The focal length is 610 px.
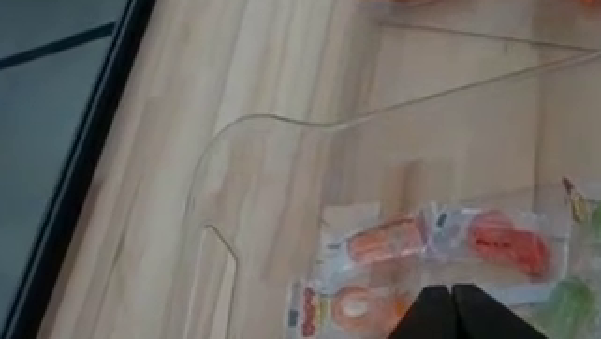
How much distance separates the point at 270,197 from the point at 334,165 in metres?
0.051

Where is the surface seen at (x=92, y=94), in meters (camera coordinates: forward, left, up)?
(0.592, 0.187, 0.067)

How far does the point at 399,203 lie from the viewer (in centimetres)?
35.5

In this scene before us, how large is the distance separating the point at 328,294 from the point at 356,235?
0.039 meters

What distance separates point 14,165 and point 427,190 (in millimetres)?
2421

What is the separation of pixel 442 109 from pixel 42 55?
271.8 cm

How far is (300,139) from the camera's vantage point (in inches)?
16.93

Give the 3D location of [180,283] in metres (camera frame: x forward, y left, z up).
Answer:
(0.431, 0.081, -0.080)

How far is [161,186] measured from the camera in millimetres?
495

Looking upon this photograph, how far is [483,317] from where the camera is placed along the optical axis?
86 millimetres

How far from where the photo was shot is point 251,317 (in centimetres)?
38.1

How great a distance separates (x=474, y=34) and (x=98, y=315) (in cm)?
33.5

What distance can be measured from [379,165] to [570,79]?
0.406ft

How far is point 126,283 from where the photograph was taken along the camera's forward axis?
465 millimetres

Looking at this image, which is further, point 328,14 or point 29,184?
point 29,184

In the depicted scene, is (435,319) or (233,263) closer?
(435,319)

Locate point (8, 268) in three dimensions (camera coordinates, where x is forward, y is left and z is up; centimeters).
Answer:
(216.9, 96.9, -33.9)

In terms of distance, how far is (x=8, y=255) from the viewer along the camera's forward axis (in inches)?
86.84

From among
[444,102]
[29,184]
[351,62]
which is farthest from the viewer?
[29,184]

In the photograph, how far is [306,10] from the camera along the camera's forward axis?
0.493 metres

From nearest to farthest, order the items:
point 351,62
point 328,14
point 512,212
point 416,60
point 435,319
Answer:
point 435,319 → point 512,212 → point 416,60 → point 351,62 → point 328,14

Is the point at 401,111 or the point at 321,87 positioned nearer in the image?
the point at 401,111

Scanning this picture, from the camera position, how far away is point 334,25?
1.526 ft
